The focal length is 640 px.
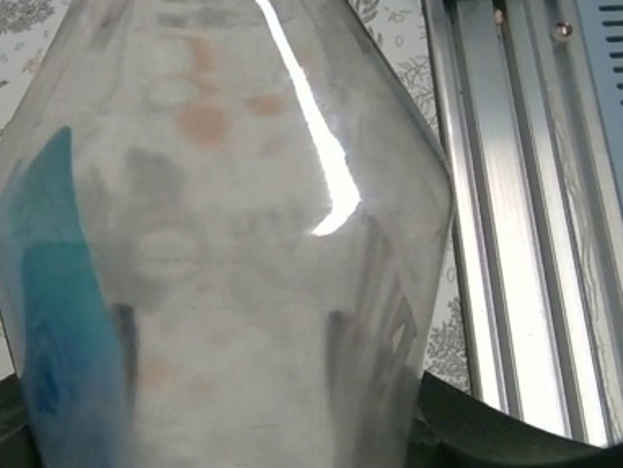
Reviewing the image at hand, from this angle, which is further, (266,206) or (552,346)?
(552,346)

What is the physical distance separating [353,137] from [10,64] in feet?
1.230

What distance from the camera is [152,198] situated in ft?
0.204

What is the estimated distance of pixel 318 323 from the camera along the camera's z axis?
6.7 cm

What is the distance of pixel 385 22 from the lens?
402 millimetres

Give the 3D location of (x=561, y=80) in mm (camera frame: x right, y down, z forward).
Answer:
(145, -90, 396)

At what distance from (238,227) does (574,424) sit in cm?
32.1

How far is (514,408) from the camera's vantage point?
1.103 feet

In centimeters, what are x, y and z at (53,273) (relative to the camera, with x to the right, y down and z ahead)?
(-2.7, 0.4, 6.4)

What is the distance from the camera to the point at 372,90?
74mm

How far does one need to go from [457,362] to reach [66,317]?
299 mm

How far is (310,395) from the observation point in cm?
6.9

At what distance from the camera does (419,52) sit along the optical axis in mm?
396

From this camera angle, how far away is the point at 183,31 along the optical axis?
2.49 inches

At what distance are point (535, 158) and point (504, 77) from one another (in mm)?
54

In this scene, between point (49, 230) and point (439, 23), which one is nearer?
point (49, 230)

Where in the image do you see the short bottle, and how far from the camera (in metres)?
(214, 271), 0.063 metres

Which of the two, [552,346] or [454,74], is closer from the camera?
[552,346]
